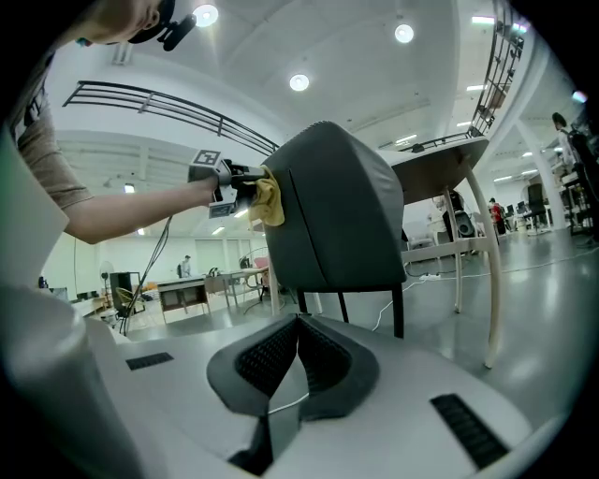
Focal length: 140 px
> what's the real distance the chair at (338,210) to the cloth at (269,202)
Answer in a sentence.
From the chair at (338,210) to the cloth at (269,202) it is 0.19 m.
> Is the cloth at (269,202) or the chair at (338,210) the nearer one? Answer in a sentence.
The nearer to the camera, of the cloth at (269,202) and the chair at (338,210), is the chair.
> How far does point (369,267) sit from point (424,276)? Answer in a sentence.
From point (424,276) to point (369,267) it is 1.78 m.
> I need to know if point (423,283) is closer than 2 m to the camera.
Yes.
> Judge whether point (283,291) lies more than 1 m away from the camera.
Yes.
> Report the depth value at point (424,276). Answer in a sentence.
The camera is separated from point (424,276) by 1.37 m.
